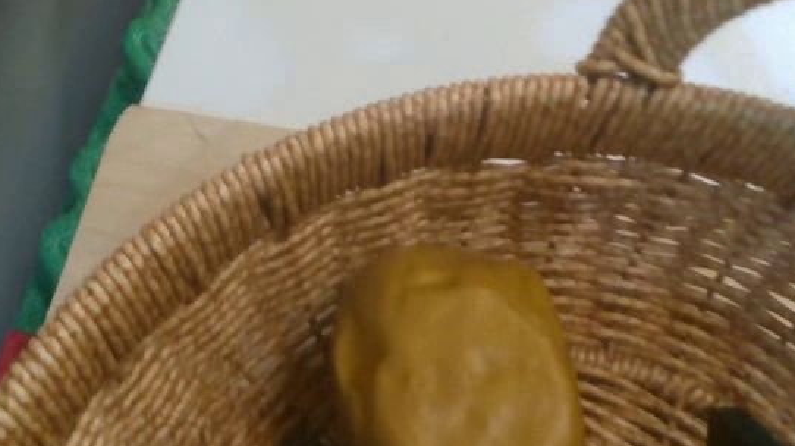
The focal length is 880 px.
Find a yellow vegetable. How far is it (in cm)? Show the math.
Location: (458, 388)
Edge pixels: (353, 434), (578, 402)
Apparent size = sqrt((578 - 353)^2 + (434 - 402)^2) = 227 px
Real size: about 4.9 cm
Depth = focal length * real size / apparent size = 880 * 4.9 / 227 = 19.0 cm
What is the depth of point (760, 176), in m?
0.21
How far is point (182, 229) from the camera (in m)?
0.19
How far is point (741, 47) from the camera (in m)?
0.31
